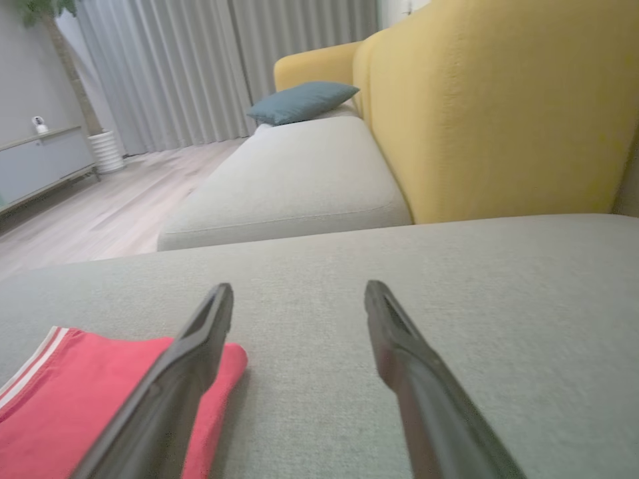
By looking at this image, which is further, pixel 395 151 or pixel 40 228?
pixel 40 228

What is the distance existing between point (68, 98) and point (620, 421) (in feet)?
13.53

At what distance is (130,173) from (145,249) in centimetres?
196.4

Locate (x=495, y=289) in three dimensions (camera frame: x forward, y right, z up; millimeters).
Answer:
(322, 168, -49)

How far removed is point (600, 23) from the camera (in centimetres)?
45.6

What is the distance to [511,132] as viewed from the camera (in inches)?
20.41

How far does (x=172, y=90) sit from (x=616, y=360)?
422.2 centimetres

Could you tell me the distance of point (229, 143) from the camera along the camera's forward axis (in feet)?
11.80

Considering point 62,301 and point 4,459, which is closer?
point 4,459

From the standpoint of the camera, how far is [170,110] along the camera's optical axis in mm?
3711

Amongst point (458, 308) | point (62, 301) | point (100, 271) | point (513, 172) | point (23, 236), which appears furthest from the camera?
point (23, 236)

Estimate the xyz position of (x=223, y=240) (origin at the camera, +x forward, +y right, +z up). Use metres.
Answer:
(0.678, -0.203, -0.002)

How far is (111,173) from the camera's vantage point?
3190 millimetres

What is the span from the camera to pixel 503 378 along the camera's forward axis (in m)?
0.24

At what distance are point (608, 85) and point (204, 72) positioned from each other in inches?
149.48

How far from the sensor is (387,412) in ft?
0.73

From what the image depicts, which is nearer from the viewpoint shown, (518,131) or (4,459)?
(4,459)

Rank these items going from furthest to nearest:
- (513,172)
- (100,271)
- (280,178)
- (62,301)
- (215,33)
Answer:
(215,33) > (280,178) > (513,172) > (100,271) > (62,301)

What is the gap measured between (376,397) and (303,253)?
0.756ft

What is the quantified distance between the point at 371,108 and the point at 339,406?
4.716 feet

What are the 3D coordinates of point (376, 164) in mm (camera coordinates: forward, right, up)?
(865, 143, 189)

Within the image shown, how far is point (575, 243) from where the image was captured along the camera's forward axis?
1.273 feet

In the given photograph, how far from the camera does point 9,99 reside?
2.45 meters
